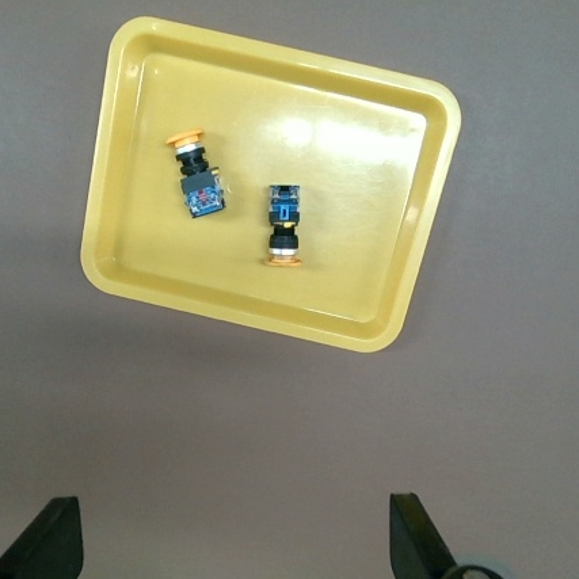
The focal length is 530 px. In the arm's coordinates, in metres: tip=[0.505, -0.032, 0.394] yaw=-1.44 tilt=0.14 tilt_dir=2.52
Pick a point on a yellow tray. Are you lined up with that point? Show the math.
Yellow tray: at (362, 134)
Going straight down, the gripper lands at: (290, 288)
Offset right in the image: about 0.071 m
Offset up in the image: about 0.152 m
Image right, in the arm's axes = (cos(yaw), sin(yaw)) = (cos(-1.44), sin(-1.44)) = (0.130, -0.991)
Image up, in the arm's axes = (-sin(yaw), cos(yaw)) = (0.991, 0.130)
Move = offset right * image right + offset up * image up = 0.071 * (0.130, -0.991) + 0.152 * (0.991, 0.130) = (0.160, -0.051) m
Goal = tip + move = (0.505, -0.032) + (0.160, -0.051) = (0.665, -0.083) m
Length of the move = sqrt(0.160^2 + (-0.051)^2) = 0.168 m
Lined up (within 0.02 m)? 0.168 >= 0.02, so no
